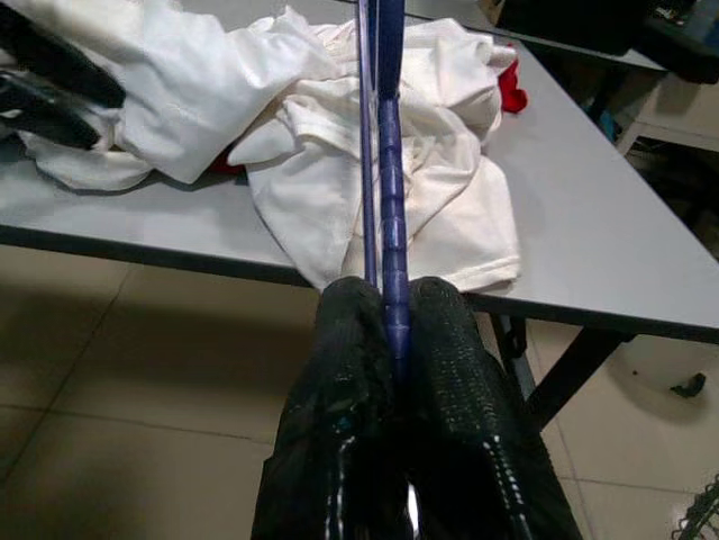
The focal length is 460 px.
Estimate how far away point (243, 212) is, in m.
0.314
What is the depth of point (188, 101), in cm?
29.2
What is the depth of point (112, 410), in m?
0.926
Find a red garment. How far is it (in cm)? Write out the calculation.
Position in the image: (515, 98)
Edge pixels: (510, 66), (516, 113)
Size in the image = √((516 − 510)² + (113 − 66)²) = 47 px
True size ≈ 5.8 cm
Distance = focal length × true size / size in the image = 460 × 5.8 / 47 = 56.8 cm
